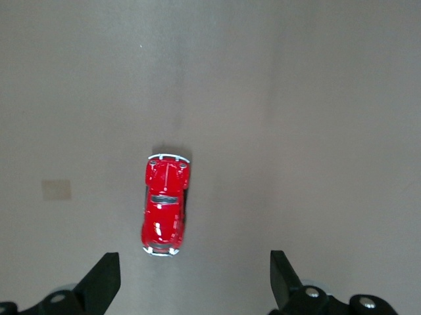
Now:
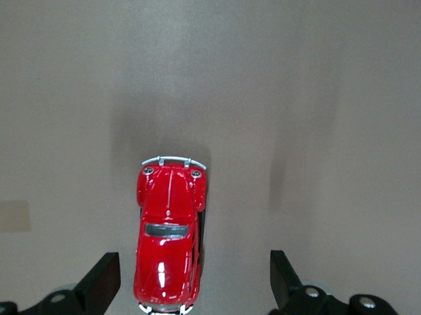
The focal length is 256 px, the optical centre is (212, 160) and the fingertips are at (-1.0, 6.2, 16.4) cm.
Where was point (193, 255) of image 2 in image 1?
[179, 215]
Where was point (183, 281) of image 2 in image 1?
[172, 232]
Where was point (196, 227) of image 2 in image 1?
[182, 199]
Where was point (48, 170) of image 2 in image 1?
[84, 160]
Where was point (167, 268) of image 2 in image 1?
[164, 222]
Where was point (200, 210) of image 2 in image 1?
[185, 188]
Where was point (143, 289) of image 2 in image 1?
[148, 235]
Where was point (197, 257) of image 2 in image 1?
[182, 217]
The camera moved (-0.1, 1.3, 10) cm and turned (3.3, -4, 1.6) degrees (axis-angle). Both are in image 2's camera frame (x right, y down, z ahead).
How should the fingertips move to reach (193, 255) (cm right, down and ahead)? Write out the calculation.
In image 1: (179, 215)
Lens distortion: small
With the camera's turn undone = (179, 215) rotated by (-3.3, 4, -1.6) degrees = (198, 231)
Disparity in y = 231 - 255 = -24 px
Pixels from centre = 231 - 160 = 71 px
Depth = (focal length * move down - pixels from centre * move ahead) / disparity = (256 * 1.3 - 71 * 10) / (-24) = (332.8 - 710) / (-24) = -377.2 / (-24) = 15.7 cm
Right of the camera = (x - centre x) * depth / focal length = (193 - 212) * 15.7 / 256 = -1.2 cm
Down from the camera = (y - centre y) * depth / focal length = (255 - 160) * 15.7 / 256 = 5.8 cm
Offset = (right, down, depth) - fingertips = (-1.2, 5.8, 15.7) - (-1.0, 6.2, 16.4) = (-0.2, -0.4, -0.7) cm
Between the fingers? yes
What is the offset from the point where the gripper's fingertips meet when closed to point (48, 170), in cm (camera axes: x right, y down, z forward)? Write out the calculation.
In image 1: (84, 160)
Lens distortion: small
With the camera's turn undone = (84, 160) rotated by (-3.3, 4, -1.6) degrees = (106, 178)
Disparity in x = 106 - 48 = 58 px
Pixels from centre = 106 - 212 = -106 px
Depth = (focal length * move right - pixels from centre * move ahead) / disparity = (256 * (-0.1) - (-106) * 10) / 58 = (-25.6 - (-1060)) / 58 = 1034.4 / 58 = 17.8 cm
Right of the camera ~ -11.6 cm
Down from the camera ~ 0.7 cm
Offset = (right, down, depth) - fingertips = (-11.6, 0.7, 17.8) - (-1.0, 6.2, 16.4) = (-10.6, -5.5, 1.4) cm
Between the fingers? no
